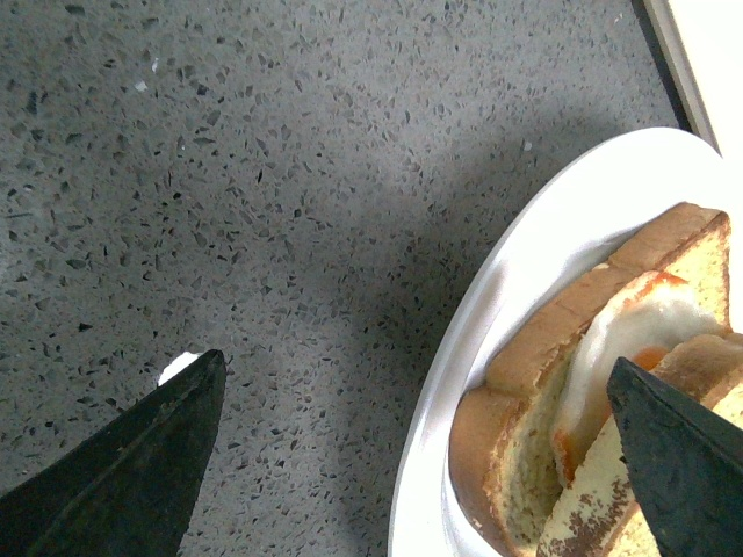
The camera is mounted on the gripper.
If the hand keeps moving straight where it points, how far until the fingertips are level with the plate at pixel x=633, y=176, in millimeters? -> roughly 71 mm
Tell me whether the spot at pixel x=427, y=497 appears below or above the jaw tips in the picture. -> below
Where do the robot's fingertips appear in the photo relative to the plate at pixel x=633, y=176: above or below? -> below
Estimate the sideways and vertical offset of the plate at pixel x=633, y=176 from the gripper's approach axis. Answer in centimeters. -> 7.7 cm right; 2.5 cm up
